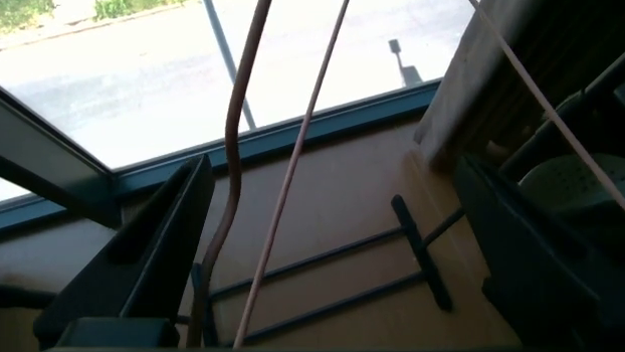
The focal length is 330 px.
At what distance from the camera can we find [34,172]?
91.6cm

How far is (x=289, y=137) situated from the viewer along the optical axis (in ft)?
4.387

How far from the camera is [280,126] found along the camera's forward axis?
1370mm

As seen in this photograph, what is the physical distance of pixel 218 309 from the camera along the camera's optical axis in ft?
3.539

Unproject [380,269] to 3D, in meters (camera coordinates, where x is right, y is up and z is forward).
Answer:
(0.231, -0.319, 1.124)

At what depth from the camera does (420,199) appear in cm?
123.8

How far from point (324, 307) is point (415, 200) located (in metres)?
0.513

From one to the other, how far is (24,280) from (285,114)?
1146 mm

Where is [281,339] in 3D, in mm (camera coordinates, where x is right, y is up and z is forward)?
(-98, -515, 1027)

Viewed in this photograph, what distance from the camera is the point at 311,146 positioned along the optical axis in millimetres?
1356

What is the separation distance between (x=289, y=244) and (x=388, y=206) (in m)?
0.391

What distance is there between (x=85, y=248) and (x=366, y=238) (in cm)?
102.5

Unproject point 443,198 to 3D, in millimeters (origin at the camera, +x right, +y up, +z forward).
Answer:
(493, -85, 1239)

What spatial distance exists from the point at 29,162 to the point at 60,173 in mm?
106

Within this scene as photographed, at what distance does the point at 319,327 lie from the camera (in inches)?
41.00

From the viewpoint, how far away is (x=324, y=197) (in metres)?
1.252

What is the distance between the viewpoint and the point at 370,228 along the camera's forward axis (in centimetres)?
119.0

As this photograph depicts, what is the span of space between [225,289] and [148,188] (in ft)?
1.666
